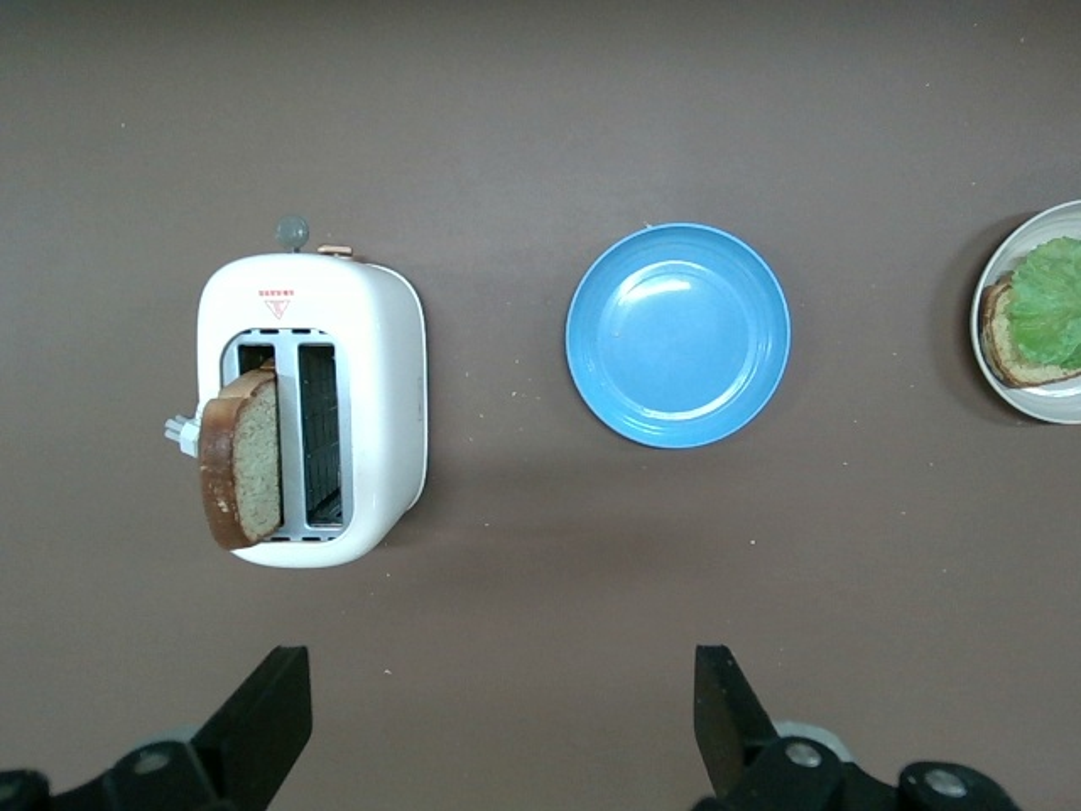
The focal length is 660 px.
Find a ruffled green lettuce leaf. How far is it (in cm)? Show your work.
Position in the image: (1044, 308)
Edges: (1043, 244), (1043, 364)
Size in the image = 364 − 244 = 120 px
True size ≈ 10.3 cm
Depth = focal length × true size / size in the image = 660 × 10.3 / 120 = 56.7 cm
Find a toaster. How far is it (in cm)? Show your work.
Position in the image: (335, 320)
Edges: (296, 247), (296, 566)
Size in the image = 566 − 247 = 319 px
True size ≈ 22.3 cm
Depth = focal length × true size / size in the image = 660 × 22.3 / 319 = 46.1 cm
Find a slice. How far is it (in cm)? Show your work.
Position in the image: (239, 435)
Edges: (235, 380), (243, 546)
Size in the image = √((243 − 235)² + (546 − 380)²) = 166 px
True size ≈ 10.3 cm
Depth = focal length × true size / size in the image = 660 × 10.3 / 166 = 41.0 cm
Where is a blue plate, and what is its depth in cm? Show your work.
Position in the image: (678, 320)
Edges: (566, 335), (789, 335)
Size in the image = 789 − 566 = 223 px
True size ≈ 19.7 cm
Depth = focal length × true size / size in the image = 660 × 19.7 / 223 = 58.3 cm
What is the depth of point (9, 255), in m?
0.59
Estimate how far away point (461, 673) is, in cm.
64.7
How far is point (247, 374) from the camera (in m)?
0.44
